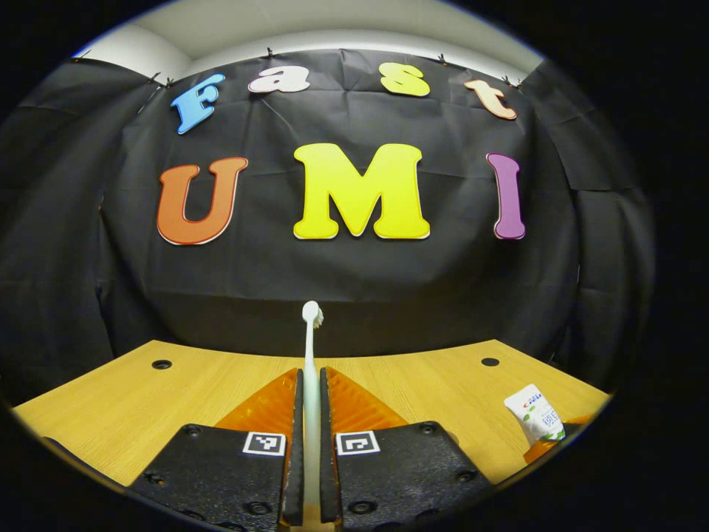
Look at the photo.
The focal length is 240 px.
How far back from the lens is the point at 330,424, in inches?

Approx. 3.1 in.

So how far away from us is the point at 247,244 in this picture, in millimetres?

Approx. 521 mm.

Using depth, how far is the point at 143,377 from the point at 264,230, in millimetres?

Approx. 483 mm.

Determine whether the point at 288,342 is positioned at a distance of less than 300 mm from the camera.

No.

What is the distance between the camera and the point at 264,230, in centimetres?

Approx. 53.0 cm.

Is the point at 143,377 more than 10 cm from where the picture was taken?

Yes.

